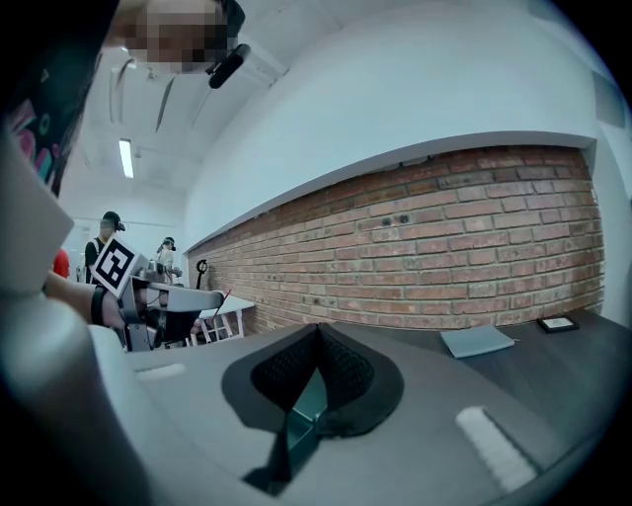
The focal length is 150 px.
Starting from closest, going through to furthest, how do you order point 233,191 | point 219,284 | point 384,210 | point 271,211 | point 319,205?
point 384,210
point 319,205
point 271,211
point 233,191
point 219,284

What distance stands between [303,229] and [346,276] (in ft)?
1.101

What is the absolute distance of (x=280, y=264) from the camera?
0.889 metres

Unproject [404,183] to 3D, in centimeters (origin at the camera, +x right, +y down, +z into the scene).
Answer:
(33.5, -26.3, 49.9)

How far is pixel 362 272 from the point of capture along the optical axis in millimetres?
597

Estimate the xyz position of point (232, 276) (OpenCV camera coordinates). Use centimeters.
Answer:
(-82.1, 24.1, 131.0)

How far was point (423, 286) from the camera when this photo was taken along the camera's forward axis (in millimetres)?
458

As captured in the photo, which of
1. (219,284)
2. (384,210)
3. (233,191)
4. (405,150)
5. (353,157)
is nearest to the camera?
(405,150)

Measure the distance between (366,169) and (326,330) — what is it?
603 mm

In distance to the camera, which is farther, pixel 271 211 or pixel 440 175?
pixel 271 211

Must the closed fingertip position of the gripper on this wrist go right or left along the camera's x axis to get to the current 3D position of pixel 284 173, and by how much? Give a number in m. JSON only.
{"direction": "left", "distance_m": 0.162}

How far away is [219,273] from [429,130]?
2.014 meters

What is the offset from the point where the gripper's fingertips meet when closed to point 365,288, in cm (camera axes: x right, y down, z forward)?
(20.5, 9.8, 47.9)

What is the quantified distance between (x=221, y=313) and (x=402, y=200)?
3.829 ft

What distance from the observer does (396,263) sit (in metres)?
0.519

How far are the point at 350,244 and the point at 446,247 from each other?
0.372 m

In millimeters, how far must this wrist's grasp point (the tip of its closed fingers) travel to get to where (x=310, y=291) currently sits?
663

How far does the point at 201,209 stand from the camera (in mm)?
1731

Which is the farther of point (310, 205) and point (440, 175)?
point (310, 205)

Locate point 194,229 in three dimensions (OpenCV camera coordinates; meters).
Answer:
(-2.009, -0.349, 1.998)

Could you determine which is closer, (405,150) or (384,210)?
(405,150)

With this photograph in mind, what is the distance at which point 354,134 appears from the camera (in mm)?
482

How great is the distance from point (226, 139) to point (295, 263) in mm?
1821

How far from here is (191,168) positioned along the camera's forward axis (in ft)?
7.431

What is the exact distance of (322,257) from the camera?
0.714m

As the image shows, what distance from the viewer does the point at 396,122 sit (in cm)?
38.4

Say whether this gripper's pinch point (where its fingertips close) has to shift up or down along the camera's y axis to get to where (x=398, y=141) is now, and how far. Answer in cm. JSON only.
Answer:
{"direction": "up", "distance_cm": 41.5}
